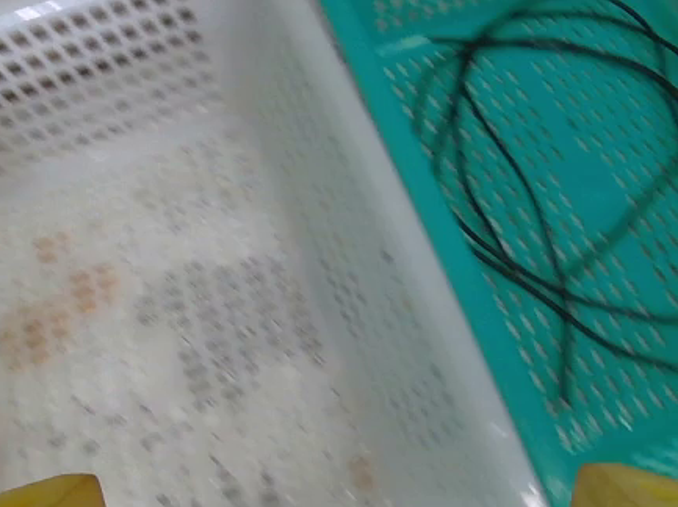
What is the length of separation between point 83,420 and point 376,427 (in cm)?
15.6

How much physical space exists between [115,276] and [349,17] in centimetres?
19.2

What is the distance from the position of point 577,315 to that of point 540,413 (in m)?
0.133

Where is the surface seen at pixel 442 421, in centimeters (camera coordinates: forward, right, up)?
(24.8, 4.2, -6.9)

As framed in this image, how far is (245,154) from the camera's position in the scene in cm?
37.7

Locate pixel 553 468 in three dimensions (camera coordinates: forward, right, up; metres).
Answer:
(0.213, 0.076, -0.076)

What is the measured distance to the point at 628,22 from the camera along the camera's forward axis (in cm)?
40.3

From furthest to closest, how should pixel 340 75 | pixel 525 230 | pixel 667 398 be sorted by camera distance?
pixel 525 230
pixel 667 398
pixel 340 75

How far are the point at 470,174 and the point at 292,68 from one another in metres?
0.128

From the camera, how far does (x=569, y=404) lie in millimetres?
321

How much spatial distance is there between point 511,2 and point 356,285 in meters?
0.237

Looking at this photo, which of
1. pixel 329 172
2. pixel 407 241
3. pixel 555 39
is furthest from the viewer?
pixel 555 39

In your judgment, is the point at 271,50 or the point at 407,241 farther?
the point at 271,50

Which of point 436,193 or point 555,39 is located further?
point 555,39

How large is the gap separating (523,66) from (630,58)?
6.9 cm

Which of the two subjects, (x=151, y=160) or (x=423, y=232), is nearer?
(x=423, y=232)

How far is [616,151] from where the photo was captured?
0.376 m

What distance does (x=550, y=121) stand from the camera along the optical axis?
15.09 inches

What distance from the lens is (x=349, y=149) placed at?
273 millimetres

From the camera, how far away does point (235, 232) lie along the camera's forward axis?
1.172 feet

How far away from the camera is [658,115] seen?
385 mm

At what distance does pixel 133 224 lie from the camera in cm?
36.0

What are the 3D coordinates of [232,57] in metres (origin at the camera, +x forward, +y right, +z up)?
(0.351, -0.061, 0.112)
